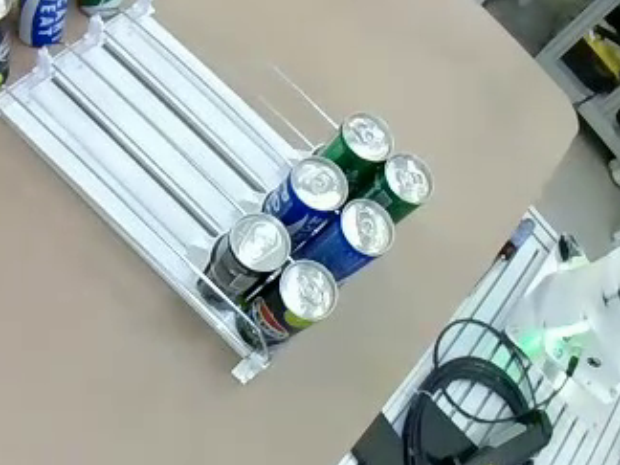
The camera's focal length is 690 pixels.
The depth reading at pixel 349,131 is 25 in.
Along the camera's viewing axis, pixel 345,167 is 25 in out.
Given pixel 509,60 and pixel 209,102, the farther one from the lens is pixel 509,60.
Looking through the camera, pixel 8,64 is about 25 in away.
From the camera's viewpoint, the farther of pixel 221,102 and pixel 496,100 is pixel 496,100.
